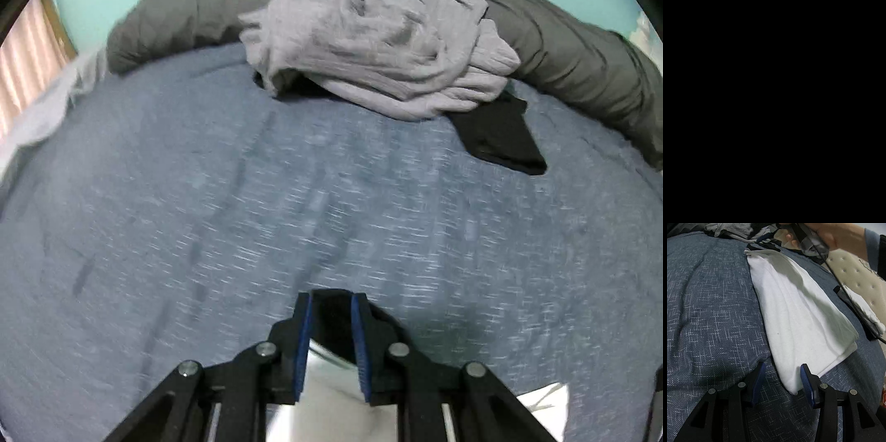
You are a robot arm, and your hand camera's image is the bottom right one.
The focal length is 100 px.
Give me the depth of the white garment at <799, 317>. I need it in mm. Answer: 170 mm
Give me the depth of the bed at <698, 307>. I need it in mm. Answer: 103 mm
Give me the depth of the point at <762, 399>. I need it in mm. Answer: 91 mm
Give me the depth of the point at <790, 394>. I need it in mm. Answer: 106 mm
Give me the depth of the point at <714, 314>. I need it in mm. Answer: 114 mm
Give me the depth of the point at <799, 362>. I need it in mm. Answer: 128 mm
